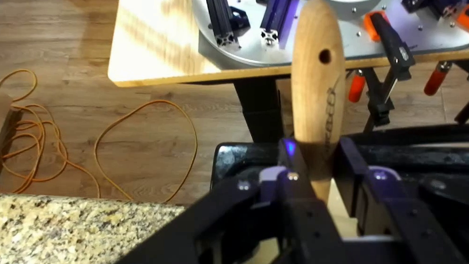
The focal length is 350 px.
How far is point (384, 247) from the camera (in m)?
0.094
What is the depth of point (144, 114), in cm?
151.6
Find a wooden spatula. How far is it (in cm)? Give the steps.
Location: (318, 56)
Opposite edges: (292, 100), (344, 100)
Apparent span = 344 - 292 = 52 px
True span ≈ 2.4 cm
Distance from the camera = focal length × true span / apparent span = 350 × 2.4 / 52 = 16.2 cm
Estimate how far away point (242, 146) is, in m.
0.399
